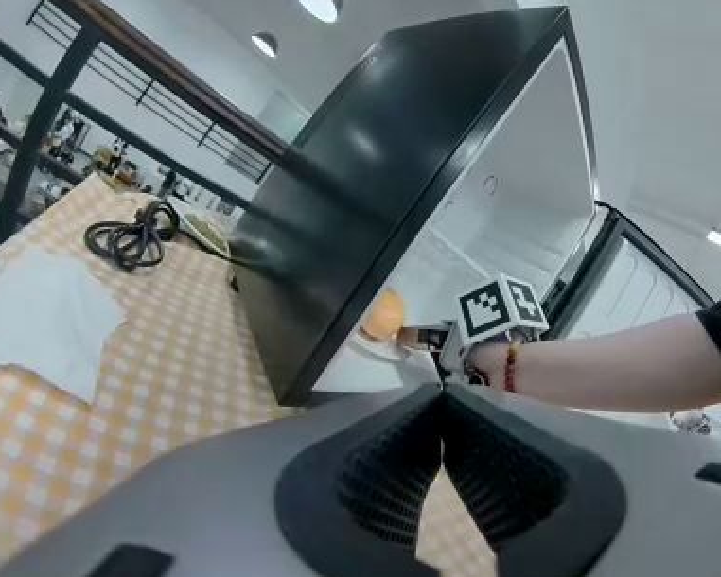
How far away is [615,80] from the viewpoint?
129.5 centimetres

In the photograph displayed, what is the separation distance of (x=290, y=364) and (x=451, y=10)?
3.101 meters

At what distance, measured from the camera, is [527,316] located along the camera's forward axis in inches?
10.74

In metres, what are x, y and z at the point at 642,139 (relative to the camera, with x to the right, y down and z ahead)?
(3.039, -1.591, 1.872)

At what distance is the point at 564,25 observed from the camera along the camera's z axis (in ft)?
0.518

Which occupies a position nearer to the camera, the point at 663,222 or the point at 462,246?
the point at 462,246

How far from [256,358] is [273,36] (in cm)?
516.2

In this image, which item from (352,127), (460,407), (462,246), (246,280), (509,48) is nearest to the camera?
(460,407)

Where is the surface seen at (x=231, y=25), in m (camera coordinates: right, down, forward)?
(-2.382, -4.035, 3.478)

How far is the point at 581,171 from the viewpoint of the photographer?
33.2 cm

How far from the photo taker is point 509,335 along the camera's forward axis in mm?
283

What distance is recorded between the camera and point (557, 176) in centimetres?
38.8

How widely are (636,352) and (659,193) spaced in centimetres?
422.9

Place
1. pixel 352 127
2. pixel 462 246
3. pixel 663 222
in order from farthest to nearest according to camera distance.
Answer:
pixel 663 222 → pixel 462 246 → pixel 352 127

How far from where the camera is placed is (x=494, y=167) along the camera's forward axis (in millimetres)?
497

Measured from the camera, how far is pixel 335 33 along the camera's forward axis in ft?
9.691

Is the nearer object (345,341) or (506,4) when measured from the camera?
(345,341)

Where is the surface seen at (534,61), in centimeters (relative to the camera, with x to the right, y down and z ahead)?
(14.7, -20.4, 17.3)

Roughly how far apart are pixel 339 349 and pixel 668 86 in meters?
3.375

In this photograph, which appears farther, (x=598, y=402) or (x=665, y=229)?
(x=665, y=229)

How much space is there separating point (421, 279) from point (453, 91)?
16.18 inches

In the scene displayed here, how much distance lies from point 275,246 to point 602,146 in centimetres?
282.4

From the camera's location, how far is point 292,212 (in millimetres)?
347
